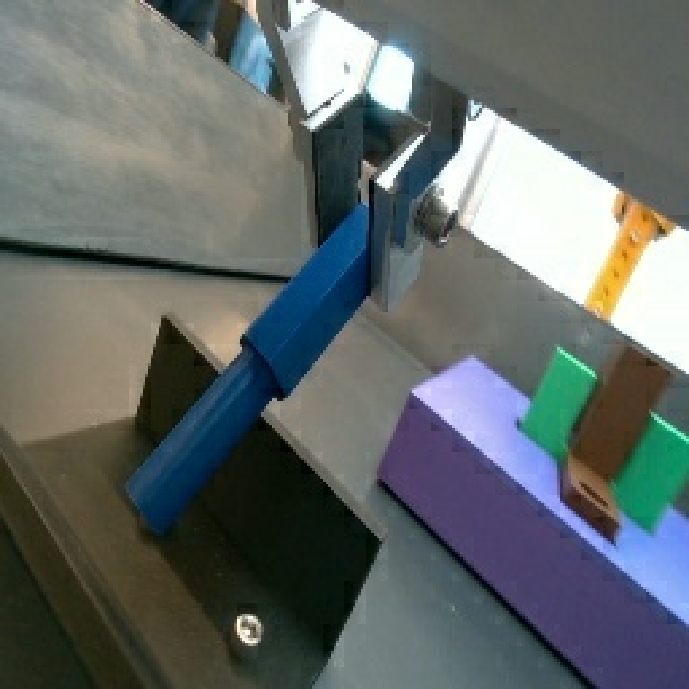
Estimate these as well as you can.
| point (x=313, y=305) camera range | 0.13 m |
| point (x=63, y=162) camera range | 0.30 m |
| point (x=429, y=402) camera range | 0.27 m |
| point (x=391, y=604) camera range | 0.20 m |
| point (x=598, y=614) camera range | 0.22 m |
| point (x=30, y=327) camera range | 0.22 m |
